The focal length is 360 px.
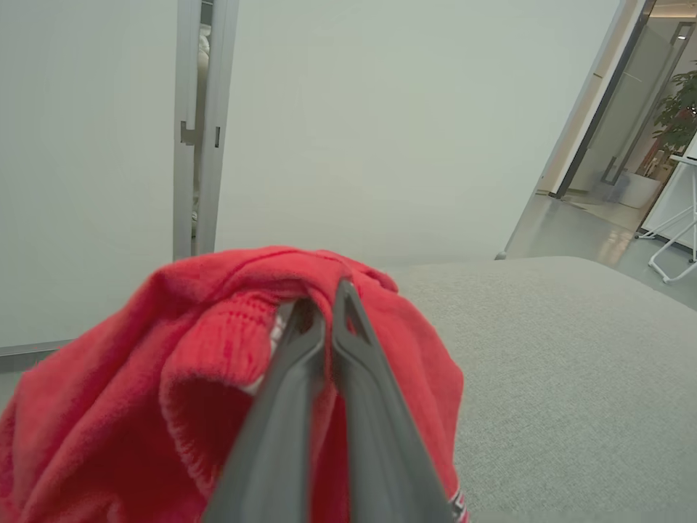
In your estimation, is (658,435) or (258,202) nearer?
(658,435)

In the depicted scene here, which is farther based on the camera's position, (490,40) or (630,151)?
(630,151)

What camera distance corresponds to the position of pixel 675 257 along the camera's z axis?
9.239ft

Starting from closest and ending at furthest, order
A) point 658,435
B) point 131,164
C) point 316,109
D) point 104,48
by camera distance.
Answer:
point 658,435 → point 104,48 → point 131,164 → point 316,109

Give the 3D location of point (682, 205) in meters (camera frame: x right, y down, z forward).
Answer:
(2.671, -0.452, 2.996)

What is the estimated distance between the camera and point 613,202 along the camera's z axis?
4.043 meters

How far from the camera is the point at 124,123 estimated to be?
531 mm

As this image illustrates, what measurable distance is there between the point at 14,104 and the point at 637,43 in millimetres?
4634

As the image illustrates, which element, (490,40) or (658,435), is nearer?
(658,435)

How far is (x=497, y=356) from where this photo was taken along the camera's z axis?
1.543ft

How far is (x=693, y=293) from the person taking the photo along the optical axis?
7.395ft

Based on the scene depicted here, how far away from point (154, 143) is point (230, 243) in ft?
0.752

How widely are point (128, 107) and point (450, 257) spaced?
2.956 feet

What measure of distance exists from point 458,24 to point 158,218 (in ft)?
2.386

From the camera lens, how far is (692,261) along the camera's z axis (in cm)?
280.2

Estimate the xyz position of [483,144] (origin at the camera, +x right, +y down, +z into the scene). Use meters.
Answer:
(0.351, -0.305, 0.964)

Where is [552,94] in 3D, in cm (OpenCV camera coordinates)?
(55.9, -45.7, 101.3)

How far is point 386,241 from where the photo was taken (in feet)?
3.102

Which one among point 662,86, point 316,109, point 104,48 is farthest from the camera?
point 662,86

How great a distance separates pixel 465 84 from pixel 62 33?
0.782m

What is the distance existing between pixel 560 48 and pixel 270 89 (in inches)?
31.37

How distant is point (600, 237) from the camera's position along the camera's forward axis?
297.5 centimetres

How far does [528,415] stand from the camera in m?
0.392
